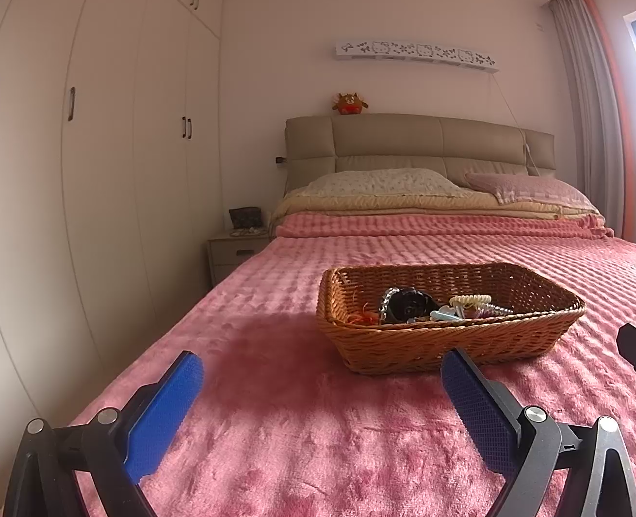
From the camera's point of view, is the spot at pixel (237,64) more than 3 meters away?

nope

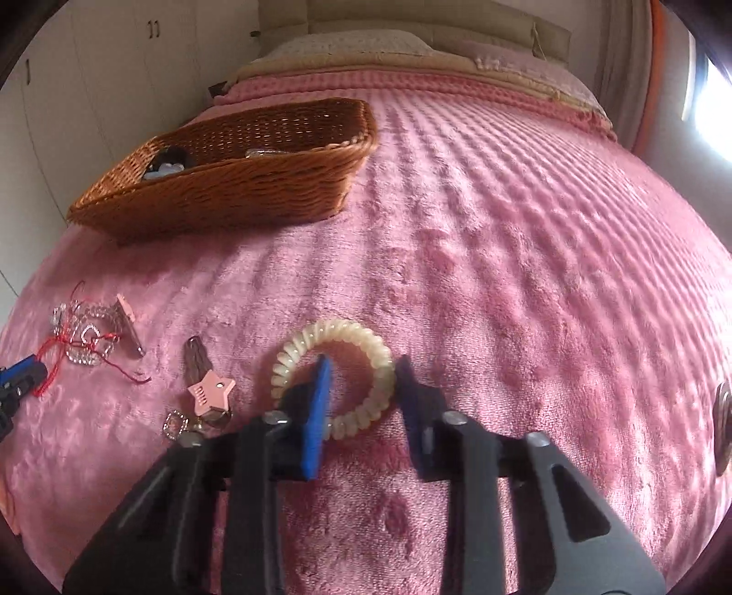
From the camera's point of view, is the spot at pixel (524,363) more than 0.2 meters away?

nope

